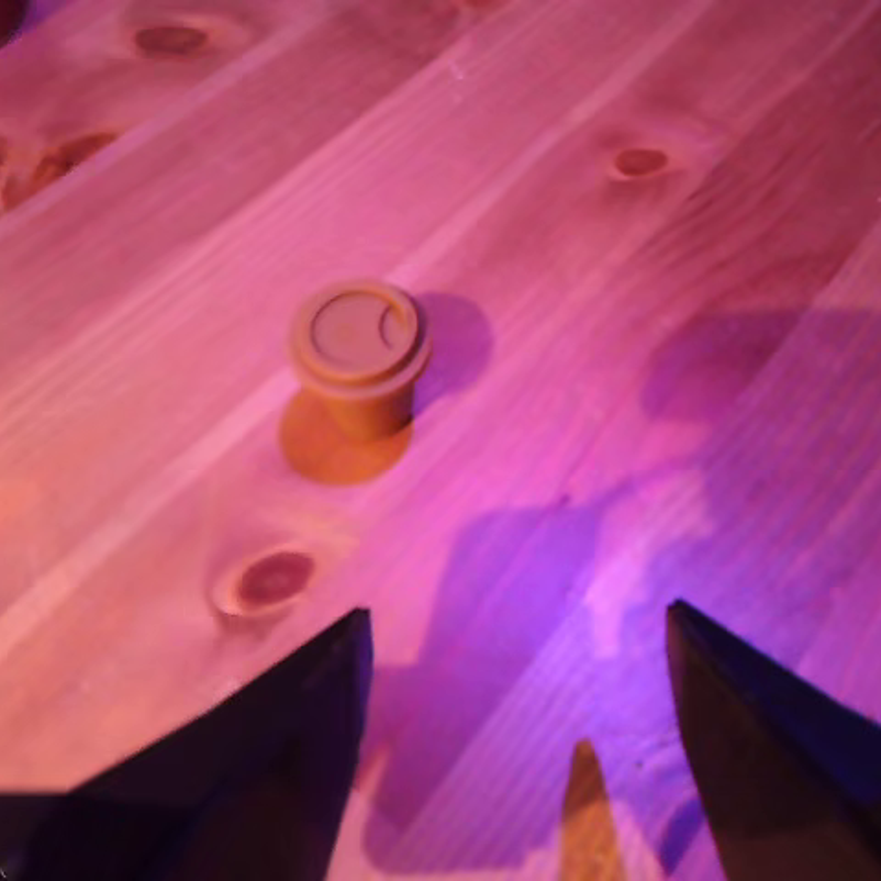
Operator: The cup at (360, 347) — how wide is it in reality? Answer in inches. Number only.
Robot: 1.1
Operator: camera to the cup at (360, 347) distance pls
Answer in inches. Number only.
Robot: 6.9
